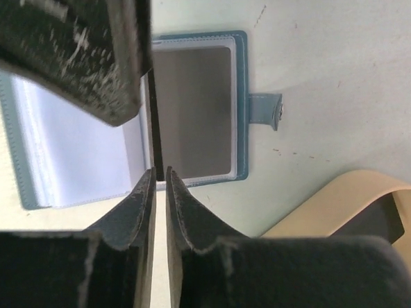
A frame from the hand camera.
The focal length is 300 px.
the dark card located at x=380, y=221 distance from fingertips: 19.1 centimetres
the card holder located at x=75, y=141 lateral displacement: Left: 5.5 centimetres
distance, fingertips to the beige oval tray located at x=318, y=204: 13.4 centimetres
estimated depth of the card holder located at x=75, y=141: 19.4 centimetres
